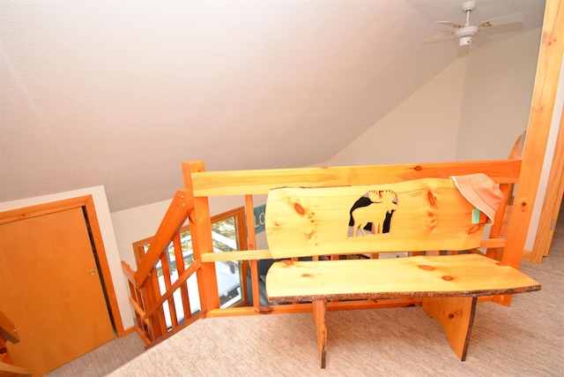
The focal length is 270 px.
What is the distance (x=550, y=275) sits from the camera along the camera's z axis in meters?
1.91

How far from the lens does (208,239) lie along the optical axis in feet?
4.81

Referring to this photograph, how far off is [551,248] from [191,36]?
132 inches

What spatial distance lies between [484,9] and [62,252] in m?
5.07

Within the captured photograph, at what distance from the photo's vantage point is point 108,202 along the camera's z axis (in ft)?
10.2

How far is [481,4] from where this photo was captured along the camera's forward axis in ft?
8.71

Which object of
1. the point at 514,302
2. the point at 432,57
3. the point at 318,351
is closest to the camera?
the point at 318,351

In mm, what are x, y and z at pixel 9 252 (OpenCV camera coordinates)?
(-2543, 592, 2480)

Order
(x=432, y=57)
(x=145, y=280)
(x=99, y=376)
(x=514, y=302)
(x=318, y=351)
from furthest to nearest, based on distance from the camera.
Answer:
(x=432, y=57)
(x=99, y=376)
(x=145, y=280)
(x=514, y=302)
(x=318, y=351)

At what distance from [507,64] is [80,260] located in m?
5.96

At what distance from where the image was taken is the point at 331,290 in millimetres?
1118

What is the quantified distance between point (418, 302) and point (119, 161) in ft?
8.88

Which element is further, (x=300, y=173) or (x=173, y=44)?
(x=173, y=44)

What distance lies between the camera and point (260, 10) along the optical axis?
5.83 feet

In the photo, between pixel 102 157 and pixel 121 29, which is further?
pixel 102 157

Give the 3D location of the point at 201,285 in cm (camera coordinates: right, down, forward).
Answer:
(-47, 57, 156)

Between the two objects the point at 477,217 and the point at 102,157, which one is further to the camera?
the point at 102,157

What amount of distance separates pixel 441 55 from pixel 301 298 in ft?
13.9

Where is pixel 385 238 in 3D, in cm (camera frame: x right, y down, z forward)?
(52, 25, 134)

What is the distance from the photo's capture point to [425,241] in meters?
1.34

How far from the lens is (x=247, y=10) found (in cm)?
173

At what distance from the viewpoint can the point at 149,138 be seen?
7.86ft

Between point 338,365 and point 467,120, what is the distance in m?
4.49
